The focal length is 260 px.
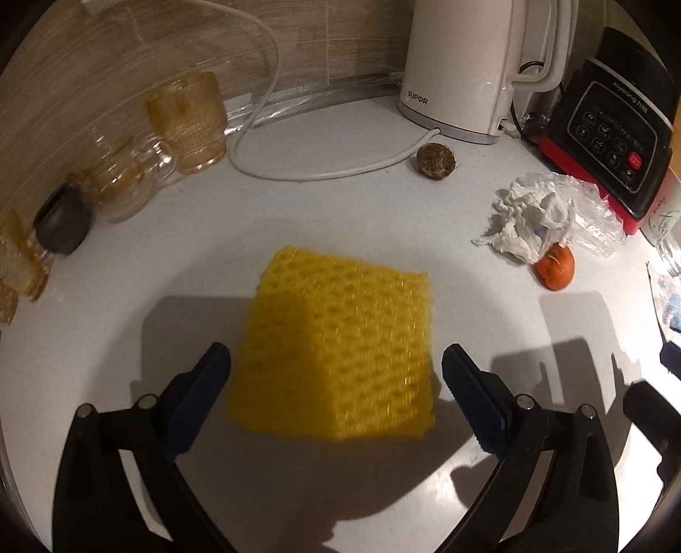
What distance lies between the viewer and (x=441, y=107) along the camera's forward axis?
0.235m

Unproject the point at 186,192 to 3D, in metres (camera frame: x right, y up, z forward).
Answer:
(-0.136, 0.077, 0.202)

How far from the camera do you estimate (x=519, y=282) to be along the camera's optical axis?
0.147 meters

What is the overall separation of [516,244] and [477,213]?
48mm

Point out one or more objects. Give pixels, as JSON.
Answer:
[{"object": "yellow foam net", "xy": [336, 353]}]

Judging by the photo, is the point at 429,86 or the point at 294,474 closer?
the point at 294,474

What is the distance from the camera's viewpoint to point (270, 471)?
94 millimetres

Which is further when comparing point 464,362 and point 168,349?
point 168,349

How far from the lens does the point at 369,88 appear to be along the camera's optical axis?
12.41 inches

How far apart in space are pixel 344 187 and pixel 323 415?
0.160 metres

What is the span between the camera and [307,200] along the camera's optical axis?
0.614ft

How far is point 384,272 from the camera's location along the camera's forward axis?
0.459 ft

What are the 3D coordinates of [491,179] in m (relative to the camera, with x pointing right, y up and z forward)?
(0.153, 0.095, 0.211)

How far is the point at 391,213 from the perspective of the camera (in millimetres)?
180

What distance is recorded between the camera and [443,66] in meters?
0.196

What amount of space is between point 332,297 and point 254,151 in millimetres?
188

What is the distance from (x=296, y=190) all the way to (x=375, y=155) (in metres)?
0.085

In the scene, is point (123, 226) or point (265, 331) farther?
point (123, 226)
